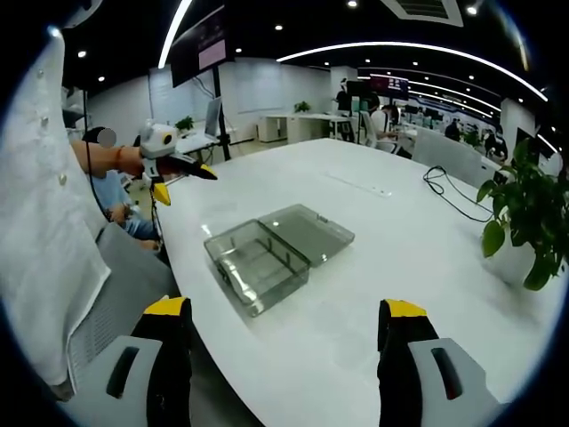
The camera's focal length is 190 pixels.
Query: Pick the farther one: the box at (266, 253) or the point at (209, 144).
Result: the point at (209, 144)
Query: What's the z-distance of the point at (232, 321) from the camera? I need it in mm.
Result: around 236 millimeters
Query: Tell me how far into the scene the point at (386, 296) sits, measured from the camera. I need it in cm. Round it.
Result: around 25 centimeters
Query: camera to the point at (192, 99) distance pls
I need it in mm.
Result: around 3770 millimeters
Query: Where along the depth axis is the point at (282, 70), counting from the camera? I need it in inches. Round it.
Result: around 180 inches
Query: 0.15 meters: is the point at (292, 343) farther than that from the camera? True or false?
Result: true
